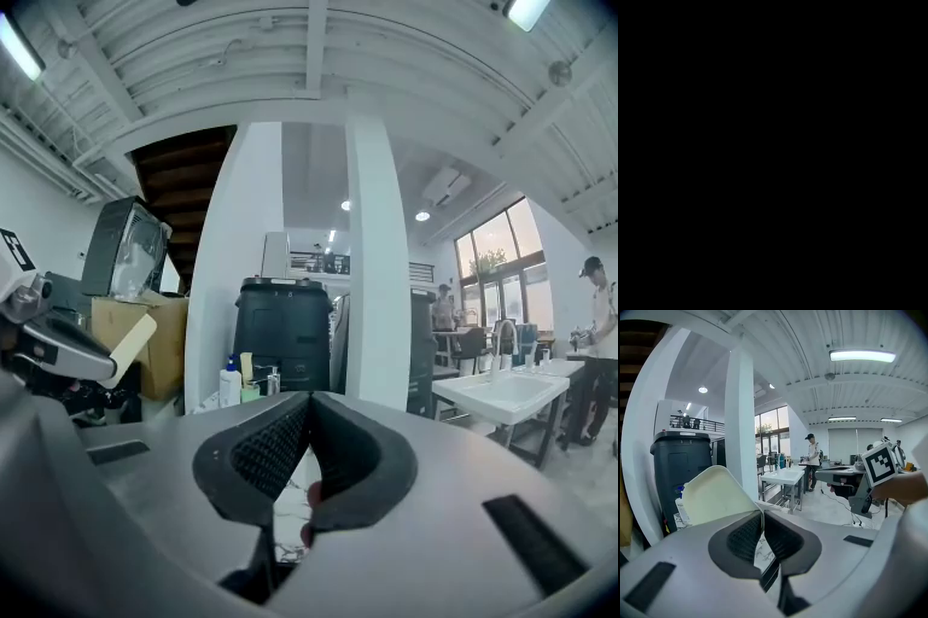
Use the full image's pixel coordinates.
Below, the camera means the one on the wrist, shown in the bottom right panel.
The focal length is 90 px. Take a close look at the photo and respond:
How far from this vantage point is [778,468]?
1576mm

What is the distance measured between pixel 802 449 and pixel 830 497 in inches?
141.00

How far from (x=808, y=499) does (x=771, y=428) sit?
507.8cm

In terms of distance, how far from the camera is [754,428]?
2.861ft

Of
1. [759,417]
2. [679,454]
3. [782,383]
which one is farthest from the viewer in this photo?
[759,417]

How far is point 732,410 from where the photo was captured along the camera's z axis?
0.724 meters

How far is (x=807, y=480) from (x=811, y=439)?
3.972 ft

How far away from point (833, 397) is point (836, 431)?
272.7 centimetres

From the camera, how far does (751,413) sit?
818 mm

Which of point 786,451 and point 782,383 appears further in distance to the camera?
point 786,451

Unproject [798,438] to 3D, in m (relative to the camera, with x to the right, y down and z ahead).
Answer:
(1.490, -1.501, 5.268)

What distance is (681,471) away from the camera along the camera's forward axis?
20.20 inches

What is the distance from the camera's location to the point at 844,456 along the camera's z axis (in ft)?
14.830

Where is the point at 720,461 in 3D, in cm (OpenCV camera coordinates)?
(-69.6, -3.7, 105.2)

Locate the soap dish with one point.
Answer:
(716, 493)

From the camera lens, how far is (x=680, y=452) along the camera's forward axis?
1.669 feet

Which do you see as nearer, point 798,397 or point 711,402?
point 798,397

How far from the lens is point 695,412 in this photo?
3.846m
